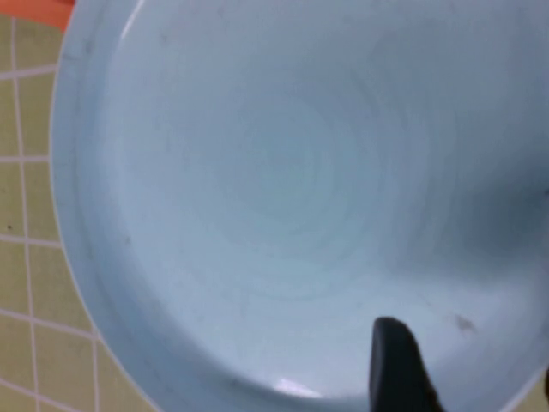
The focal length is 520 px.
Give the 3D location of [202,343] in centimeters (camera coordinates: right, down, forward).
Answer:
(-2.7, 4.9, 20.5)

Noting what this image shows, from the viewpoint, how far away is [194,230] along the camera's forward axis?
7.99 inches

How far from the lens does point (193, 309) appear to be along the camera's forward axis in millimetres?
207

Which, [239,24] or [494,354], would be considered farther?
[239,24]

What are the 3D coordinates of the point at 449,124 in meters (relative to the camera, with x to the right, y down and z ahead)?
(0.050, -0.027, 0.147)

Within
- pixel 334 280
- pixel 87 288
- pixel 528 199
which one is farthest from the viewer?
pixel 87 288

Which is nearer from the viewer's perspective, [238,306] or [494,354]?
[494,354]

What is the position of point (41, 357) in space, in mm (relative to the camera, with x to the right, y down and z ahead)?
(-118, 71, 269)

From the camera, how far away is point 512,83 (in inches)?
5.42

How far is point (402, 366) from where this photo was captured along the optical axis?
0.300 feet

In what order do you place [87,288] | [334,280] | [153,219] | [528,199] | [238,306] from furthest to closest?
1. [87,288]
2. [153,219]
3. [238,306]
4. [334,280]
5. [528,199]

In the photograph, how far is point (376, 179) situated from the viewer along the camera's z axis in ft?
0.525

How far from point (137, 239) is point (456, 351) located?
134 millimetres

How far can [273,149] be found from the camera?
0.180 m

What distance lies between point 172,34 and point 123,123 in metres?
0.044

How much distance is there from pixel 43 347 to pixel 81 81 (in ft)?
0.448

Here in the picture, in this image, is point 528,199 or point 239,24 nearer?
point 528,199

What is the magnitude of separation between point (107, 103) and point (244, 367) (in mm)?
123

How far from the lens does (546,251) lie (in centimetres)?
13.5

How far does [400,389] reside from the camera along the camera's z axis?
0.277ft

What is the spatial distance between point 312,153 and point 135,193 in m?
0.086

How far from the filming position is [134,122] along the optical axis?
0.216 metres
